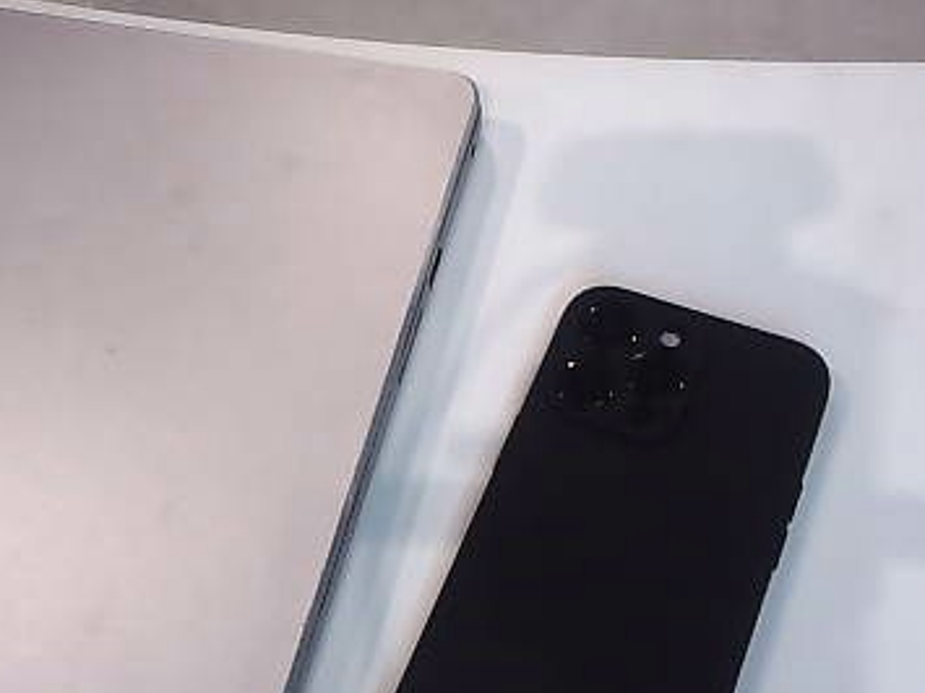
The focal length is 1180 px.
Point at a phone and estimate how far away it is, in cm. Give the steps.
Location: (644, 597)
Endpoints: (460, 553), (746, 652)
Span in pixels = √((746 - 460)² + (652 - 553)²) = 303 px
Actual span ≈ 7.9 cm
Distance = focal length × actual span / span in pixels = 1180 × 7.9 / 303 = 30.8 cm
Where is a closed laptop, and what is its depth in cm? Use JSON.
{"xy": [29, 405], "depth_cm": 34.3}
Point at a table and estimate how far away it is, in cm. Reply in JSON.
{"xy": [918, 272], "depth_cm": 35.8}
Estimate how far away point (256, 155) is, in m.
0.375
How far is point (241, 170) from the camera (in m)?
0.373
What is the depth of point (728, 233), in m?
0.370
